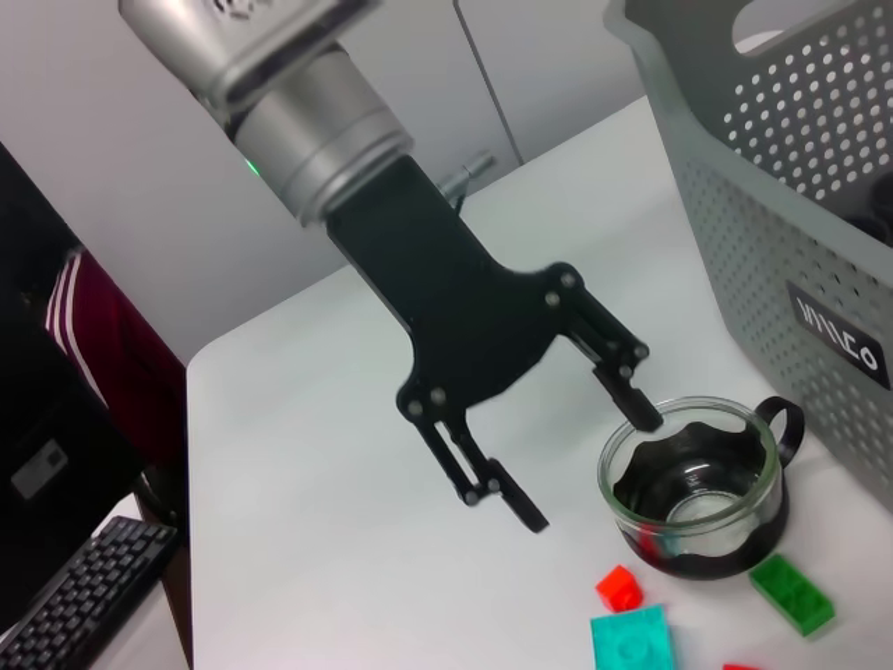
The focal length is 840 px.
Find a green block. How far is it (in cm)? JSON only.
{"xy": [804, 606], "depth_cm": 33.1}
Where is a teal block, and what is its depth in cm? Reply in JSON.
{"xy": [631, 641], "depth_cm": 35.1}
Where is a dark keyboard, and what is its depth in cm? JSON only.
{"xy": [94, 593], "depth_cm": 82.7}
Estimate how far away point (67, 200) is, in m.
0.730
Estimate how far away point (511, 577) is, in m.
0.411
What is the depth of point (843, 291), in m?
0.284
